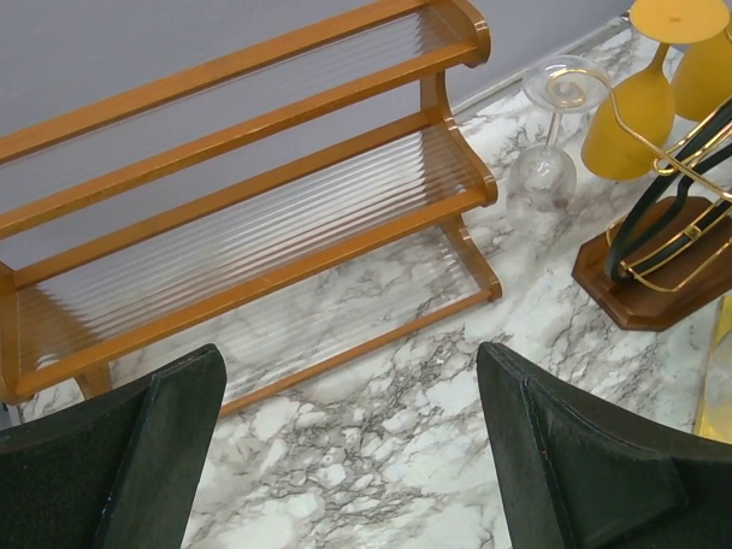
> Where's the rack at column 70, row 312 relative to the claw, left or right?
left
> Work out how far the rack at column 70, row 312 is from the camera's viewpoint. I need it in inches. Just the number.
18.4
